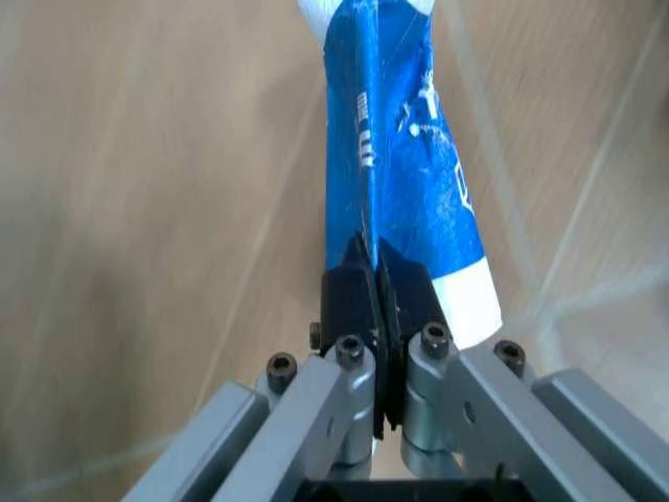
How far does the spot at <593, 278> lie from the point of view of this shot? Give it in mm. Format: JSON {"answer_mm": 178}
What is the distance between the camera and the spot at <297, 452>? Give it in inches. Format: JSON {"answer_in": 2.5}
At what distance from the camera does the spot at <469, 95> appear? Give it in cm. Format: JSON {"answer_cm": 20.4}
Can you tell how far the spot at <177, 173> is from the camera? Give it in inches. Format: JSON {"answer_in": 10.3}
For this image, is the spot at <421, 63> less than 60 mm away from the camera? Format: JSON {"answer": false}
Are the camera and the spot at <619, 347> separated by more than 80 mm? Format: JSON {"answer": true}
